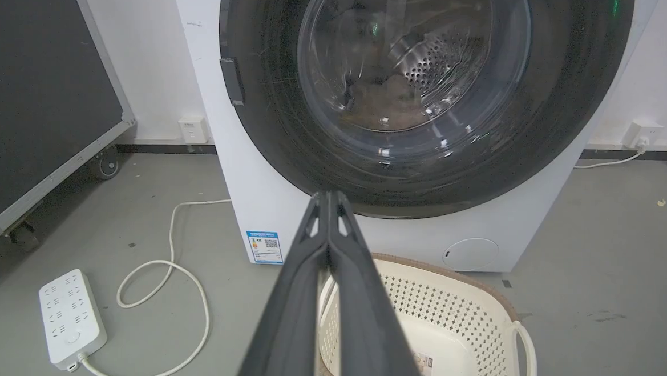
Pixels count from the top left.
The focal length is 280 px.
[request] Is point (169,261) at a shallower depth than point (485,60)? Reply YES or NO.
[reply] NO
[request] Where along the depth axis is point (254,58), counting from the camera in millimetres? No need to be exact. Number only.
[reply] 364
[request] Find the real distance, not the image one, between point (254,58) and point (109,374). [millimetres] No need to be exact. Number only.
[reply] 644
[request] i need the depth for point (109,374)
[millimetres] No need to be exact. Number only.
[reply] 520
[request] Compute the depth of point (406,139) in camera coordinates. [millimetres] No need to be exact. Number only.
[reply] 471
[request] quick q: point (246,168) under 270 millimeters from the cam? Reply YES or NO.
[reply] NO
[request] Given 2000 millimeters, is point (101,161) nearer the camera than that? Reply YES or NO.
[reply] YES
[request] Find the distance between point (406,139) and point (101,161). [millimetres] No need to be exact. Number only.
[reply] 1118
